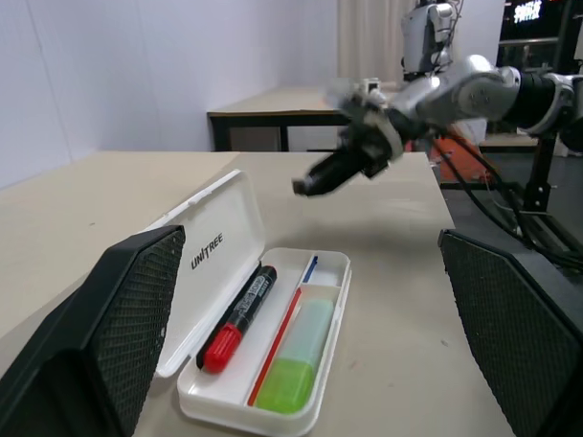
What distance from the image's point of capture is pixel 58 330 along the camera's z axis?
58 millimetres

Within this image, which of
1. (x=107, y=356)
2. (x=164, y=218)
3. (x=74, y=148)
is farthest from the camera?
(x=74, y=148)

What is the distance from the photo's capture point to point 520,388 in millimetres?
70

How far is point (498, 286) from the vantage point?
0.255 ft

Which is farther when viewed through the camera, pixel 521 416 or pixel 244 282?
pixel 244 282

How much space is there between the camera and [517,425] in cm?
7.1

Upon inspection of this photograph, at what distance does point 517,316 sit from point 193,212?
0.24 m

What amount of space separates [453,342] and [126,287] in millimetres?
269

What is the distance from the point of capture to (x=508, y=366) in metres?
0.07

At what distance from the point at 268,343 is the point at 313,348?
34mm

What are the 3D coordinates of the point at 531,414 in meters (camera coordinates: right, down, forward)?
(0.043, 0.035, 0.067)

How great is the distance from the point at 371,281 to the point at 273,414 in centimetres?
17.9

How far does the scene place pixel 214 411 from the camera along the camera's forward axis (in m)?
0.21

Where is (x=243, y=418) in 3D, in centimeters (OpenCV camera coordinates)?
(-2.7, 11.2, 21.0)

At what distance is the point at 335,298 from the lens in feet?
1.05

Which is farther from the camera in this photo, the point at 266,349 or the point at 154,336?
the point at 266,349

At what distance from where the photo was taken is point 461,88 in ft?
1.17

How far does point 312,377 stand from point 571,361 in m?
0.20

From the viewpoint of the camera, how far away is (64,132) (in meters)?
0.80

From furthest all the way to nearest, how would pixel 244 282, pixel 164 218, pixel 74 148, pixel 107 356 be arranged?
pixel 74 148 > pixel 244 282 > pixel 164 218 > pixel 107 356

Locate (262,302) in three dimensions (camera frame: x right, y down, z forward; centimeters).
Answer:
(-2.4, 7.0, 31.5)

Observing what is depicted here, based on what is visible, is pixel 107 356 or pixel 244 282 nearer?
pixel 107 356

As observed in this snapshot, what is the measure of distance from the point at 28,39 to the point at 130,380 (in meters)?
0.87
